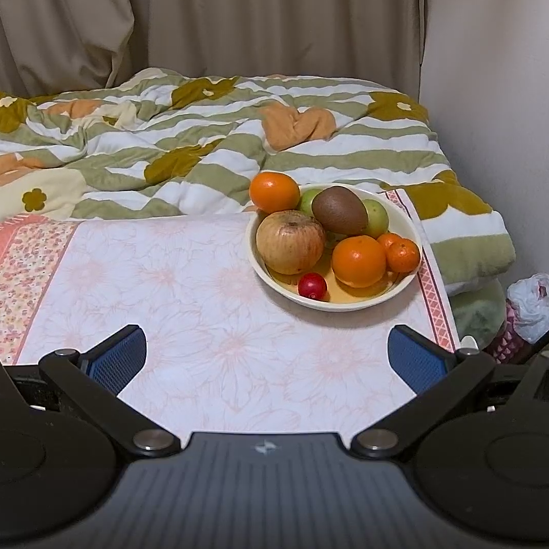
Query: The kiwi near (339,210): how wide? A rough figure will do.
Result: 6 cm or so.
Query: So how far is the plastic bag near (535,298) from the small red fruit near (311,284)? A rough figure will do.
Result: Straight line: 62 cm.
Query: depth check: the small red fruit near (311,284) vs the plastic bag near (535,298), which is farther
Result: The farther one is the plastic bag.
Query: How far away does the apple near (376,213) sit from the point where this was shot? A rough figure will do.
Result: 42 cm or so.
